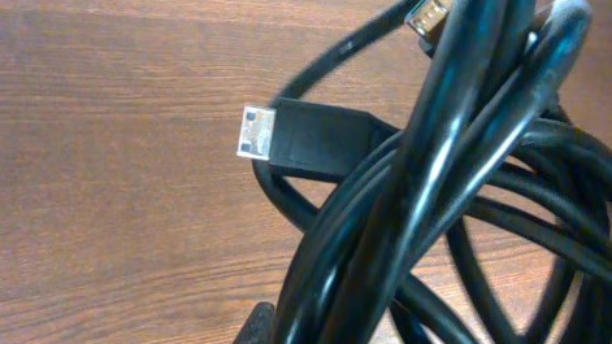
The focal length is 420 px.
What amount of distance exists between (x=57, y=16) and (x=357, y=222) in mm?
398

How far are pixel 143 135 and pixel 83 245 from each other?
0.332 feet

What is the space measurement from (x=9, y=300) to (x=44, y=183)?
0.087 meters

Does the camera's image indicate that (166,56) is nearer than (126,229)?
No

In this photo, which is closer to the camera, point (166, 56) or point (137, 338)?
point (137, 338)

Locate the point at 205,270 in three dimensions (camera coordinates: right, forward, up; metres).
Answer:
(-0.081, 0.341, -0.080)

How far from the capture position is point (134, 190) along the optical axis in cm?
34.2

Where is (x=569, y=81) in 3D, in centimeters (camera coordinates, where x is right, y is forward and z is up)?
(37.0, 58.9, 12.8)

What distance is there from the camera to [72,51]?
1.190ft

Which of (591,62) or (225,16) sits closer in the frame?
(225,16)

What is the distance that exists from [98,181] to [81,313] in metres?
0.101

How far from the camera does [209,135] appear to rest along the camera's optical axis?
1.245ft

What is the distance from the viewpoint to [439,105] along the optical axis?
66 millimetres

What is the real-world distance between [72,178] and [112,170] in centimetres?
3.0

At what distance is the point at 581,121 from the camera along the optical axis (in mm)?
568

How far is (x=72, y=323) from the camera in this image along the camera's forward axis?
0.975ft

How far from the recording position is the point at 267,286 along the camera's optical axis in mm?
352

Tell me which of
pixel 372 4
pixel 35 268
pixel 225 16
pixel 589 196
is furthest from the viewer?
pixel 372 4

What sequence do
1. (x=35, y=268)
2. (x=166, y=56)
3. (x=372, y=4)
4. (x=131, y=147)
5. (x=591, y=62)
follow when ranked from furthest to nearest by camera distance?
(x=591, y=62)
(x=372, y=4)
(x=166, y=56)
(x=131, y=147)
(x=35, y=268)

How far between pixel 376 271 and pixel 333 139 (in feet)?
0.152

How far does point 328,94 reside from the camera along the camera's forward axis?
17.24 inches

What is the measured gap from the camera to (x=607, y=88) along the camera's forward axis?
0.615 meters

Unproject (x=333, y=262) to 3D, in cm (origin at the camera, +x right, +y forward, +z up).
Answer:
(0.5, 7.6, -1.6)
